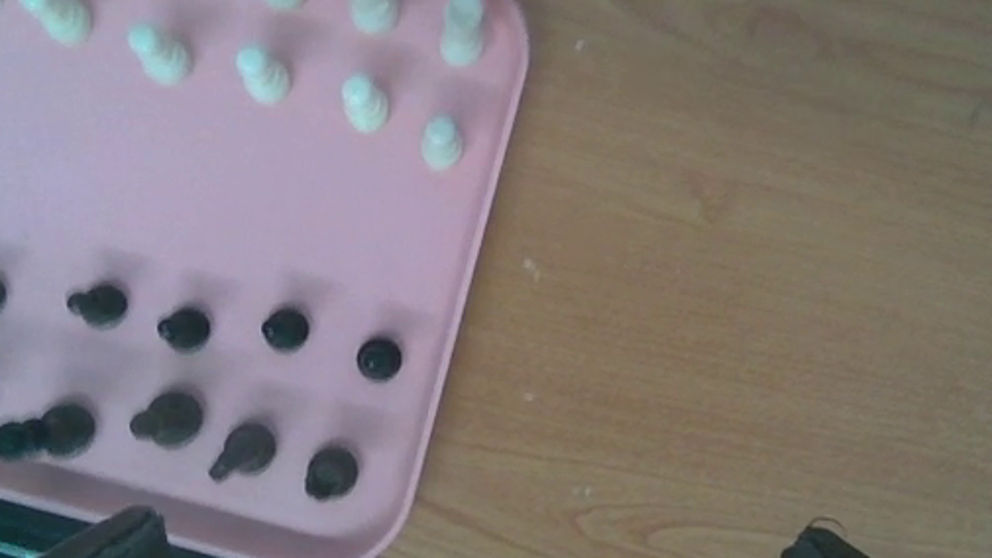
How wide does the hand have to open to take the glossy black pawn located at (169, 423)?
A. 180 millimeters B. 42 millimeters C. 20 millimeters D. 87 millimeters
C. 20 millimeters
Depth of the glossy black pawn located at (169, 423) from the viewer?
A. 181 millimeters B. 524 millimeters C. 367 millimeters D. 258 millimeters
D. 258 millimeters
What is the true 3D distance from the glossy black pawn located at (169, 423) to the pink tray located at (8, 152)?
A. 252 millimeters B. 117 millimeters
B. 117 millimeters
